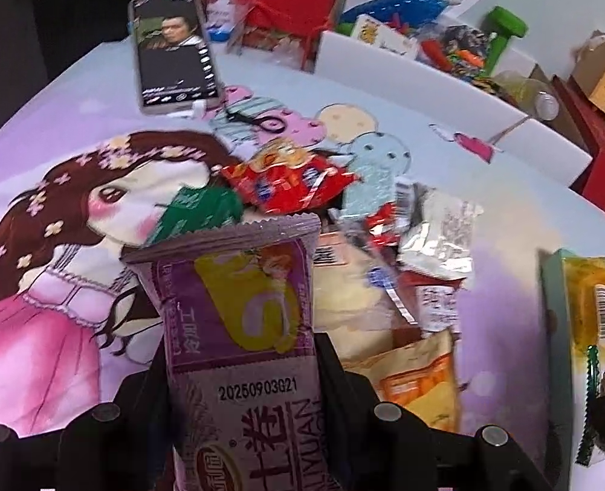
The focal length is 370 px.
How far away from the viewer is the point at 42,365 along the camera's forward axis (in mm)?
170

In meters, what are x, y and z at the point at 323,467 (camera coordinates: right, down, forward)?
(0.007, 0.056, 0.082)

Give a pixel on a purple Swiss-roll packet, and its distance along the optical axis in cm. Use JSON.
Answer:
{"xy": [244, 347], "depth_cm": 8.9}

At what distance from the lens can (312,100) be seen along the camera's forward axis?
1.176 feet

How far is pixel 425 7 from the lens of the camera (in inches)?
20.61

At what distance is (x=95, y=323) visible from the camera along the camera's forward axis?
19.5 centimetres

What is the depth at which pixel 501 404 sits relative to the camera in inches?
8.81

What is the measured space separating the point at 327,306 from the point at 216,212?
0.087m

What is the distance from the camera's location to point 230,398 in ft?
0.278

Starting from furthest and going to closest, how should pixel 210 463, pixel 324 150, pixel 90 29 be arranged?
pixel 90 29
pixel 324 150
pixel 210 463

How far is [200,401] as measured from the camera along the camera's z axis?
8.4 cm

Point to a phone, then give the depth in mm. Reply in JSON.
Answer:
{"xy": [174, 54], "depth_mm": 314}

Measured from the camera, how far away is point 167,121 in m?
0.302

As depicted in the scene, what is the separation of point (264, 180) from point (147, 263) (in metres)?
0.147

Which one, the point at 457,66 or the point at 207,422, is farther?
the point at 457,66

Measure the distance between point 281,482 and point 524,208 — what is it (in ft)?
1.236

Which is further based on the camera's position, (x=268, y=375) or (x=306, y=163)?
(x=306, y=163)

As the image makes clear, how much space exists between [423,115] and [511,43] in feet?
1.408

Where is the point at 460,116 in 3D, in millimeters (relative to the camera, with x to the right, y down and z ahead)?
(205, -161, 423)
